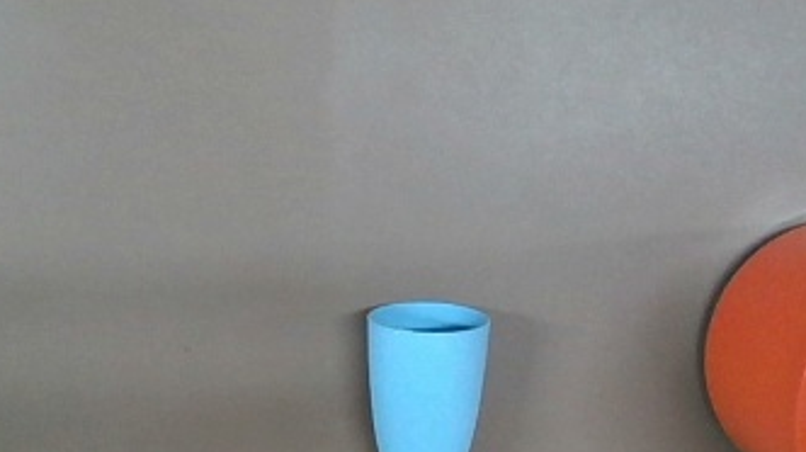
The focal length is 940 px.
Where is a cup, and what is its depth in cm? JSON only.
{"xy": [423, 343], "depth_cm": 57.2}
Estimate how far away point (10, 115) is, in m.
0.630
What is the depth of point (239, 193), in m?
0.637
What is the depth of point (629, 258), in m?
0.643
